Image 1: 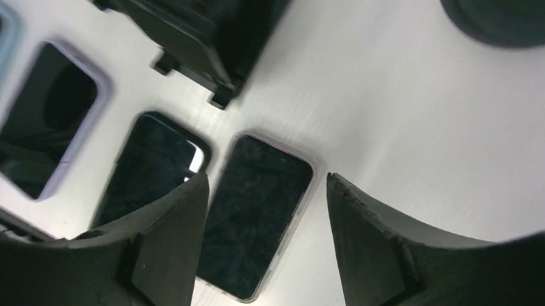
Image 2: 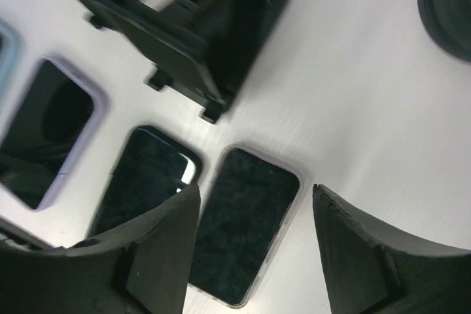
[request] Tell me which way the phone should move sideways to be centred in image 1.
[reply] right
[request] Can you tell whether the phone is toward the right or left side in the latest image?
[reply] left
